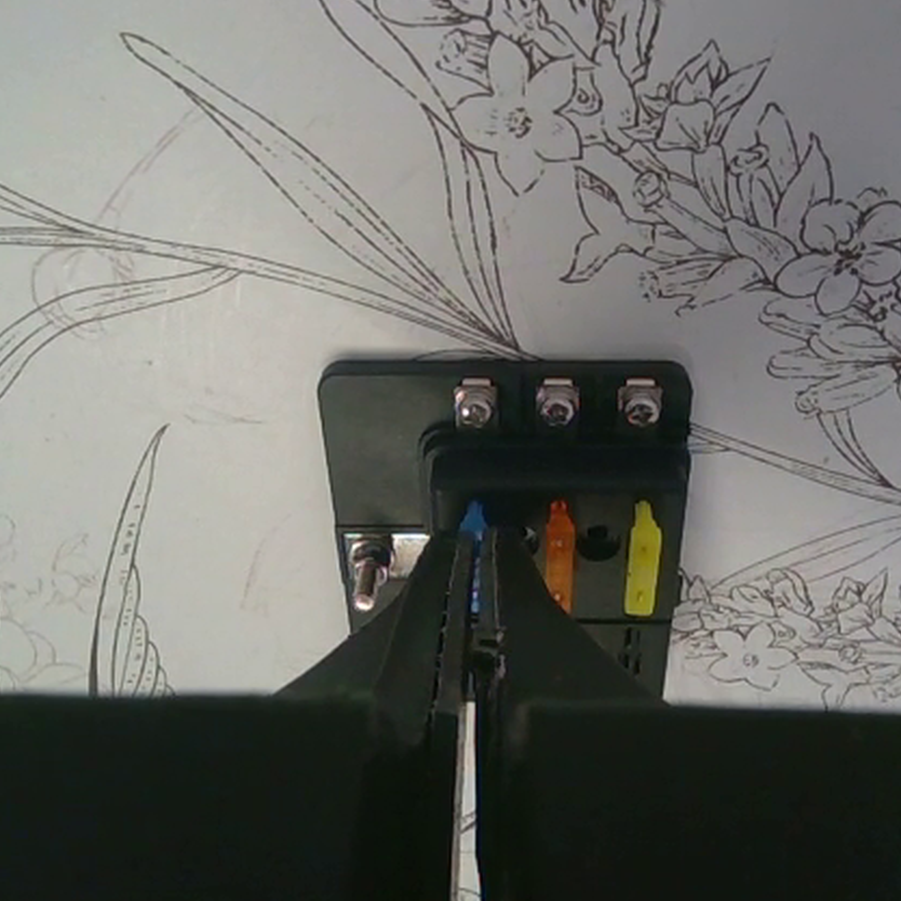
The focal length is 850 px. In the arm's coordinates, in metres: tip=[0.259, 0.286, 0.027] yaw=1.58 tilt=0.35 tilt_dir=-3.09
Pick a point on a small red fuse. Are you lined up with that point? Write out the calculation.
Small red fuse: at (560, 526)
Where the gripper would land: (455, 505)
Error right in the picture: about 0.019 m
Error up in the picture: about -0.003 m
Picture right, in the arm's axes = (cos(yaw), sin(yaw)) = (cos(1.58), sin(1.58)) = (-0.009, 1.000)
Picture up, in the arm's axes = (-sin(yaw), cos(yaw)) = (-1.000, -0.009)
Move = error right * picture right + error up * picture up = 0.019 * (-0.009, 1.000) + (-0.003) * (-1.000, -0.009) = (0.003, 0.019) m
Goal = tip + move = (0.259, 0.286) + (0.003, 0.019) = (0.262, 0.305) m
Length of the move = sqrt(0.003^2 + 0.019^2) = 0.019 m
Lined up (within 0.02 m)? 0.019 < 0.02, so yes
